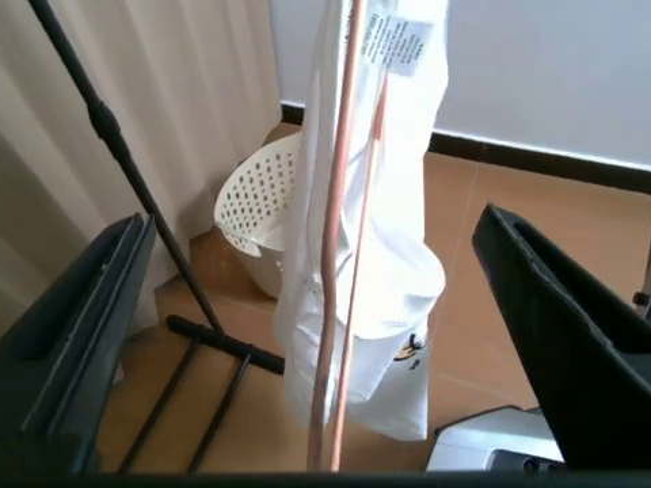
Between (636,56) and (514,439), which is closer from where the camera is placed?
(514,439)

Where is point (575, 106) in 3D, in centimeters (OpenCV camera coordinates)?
(71.1, -39.5, 132.8)

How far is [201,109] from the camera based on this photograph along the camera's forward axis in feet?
3.911

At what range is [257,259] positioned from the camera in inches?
44.27

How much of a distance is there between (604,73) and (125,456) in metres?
1.599

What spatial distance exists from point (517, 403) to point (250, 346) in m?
0.702

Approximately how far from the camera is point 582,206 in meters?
1.452

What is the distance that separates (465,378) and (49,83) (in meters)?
1.164

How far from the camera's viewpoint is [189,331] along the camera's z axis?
1.258m

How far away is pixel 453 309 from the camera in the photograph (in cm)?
129.8

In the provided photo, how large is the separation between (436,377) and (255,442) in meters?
0.495

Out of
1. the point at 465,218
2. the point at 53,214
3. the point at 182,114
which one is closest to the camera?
the point at 53,214

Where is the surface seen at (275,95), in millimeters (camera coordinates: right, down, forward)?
(-192, -566, 1659)

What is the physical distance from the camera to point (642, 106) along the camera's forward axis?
4.133 feet

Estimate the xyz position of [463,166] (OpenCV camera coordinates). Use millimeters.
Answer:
(482, -278, 1617)

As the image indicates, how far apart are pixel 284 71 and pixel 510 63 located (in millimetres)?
764

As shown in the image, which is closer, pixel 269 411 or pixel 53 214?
pixel 53 214

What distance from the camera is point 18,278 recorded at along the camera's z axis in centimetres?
80.1

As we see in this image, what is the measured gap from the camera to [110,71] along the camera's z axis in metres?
0.860

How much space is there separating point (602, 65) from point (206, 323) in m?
1.284

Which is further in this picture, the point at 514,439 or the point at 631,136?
the point at 631,136

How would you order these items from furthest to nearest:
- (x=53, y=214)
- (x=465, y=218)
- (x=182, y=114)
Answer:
(x=465, y=218), (x=182, y=114), (x=53, y=214)

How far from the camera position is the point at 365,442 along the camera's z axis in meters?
1.096
